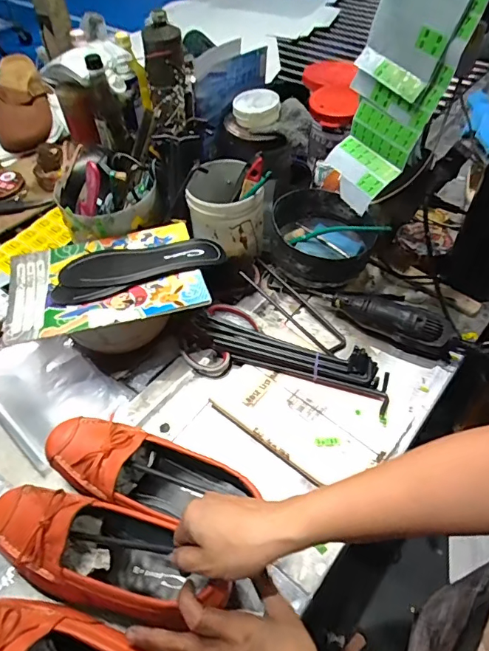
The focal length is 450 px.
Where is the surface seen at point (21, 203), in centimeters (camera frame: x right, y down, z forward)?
(-42.3, -23.2, 85.7)

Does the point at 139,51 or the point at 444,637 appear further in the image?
the point at 139,51

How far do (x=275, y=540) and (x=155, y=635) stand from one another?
13.9cm

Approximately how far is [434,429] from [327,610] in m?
0.48

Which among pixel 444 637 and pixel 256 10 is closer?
pixel 444 637

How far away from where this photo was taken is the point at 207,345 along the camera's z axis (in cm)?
63.6

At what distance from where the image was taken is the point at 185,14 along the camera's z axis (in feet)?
4.64

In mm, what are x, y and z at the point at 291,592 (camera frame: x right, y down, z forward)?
(46, 264, 447)

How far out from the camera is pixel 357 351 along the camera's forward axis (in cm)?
57.1

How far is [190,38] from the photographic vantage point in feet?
3.69

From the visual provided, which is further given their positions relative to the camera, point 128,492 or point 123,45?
point 123,45

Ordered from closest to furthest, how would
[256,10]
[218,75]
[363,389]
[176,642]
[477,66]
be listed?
[176,642] < [363,389] < [218,75] < [477,66] < [256,10]

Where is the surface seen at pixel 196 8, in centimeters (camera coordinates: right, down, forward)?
(-14.8, -97.3, 138.8)

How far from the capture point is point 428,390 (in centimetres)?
58.9

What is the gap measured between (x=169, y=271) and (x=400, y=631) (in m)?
0.97

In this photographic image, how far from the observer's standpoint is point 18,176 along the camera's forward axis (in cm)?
88.1

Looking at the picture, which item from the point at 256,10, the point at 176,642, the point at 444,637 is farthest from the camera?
the point at 256,10

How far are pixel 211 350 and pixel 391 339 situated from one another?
25.3cm

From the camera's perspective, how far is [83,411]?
0.57 metres

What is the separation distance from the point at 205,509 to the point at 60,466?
212mm

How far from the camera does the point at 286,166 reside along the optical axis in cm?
77.6

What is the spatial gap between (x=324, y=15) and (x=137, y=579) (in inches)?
61.05

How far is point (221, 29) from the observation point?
1390mm
